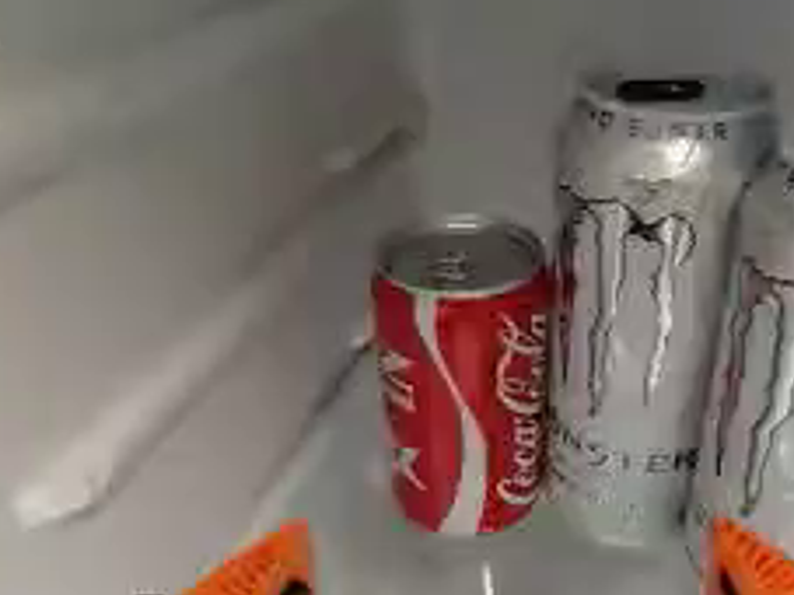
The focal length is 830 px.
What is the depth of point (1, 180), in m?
0.183
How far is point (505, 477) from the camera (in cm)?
28.3
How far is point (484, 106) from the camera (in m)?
0.397
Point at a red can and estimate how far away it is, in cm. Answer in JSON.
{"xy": [463, 292], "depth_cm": 24.6}
